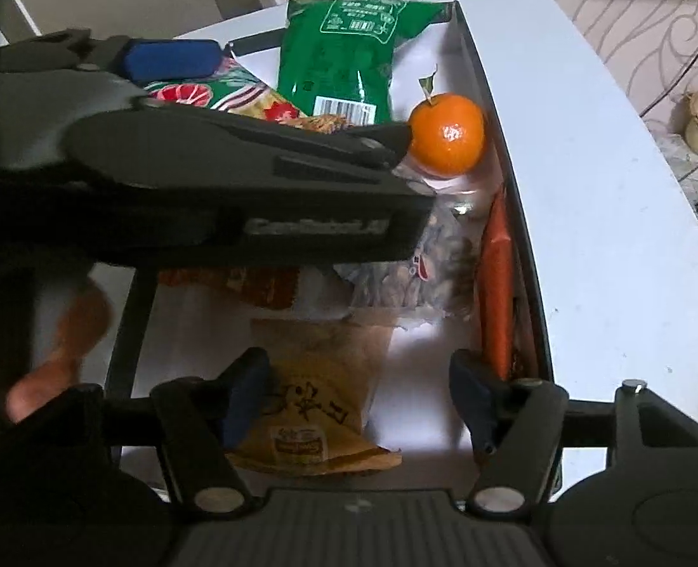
The z-distance from the camera to the surface at [509, 127] is 25.5 cm.
Of the surface at [659, 78] and the surface at [602, 387], the more remote from the camera is the surface at [659, 78].
As the crow flies, the surface at [602, 387] to the surface at [509, 127] is 15.9 cm.
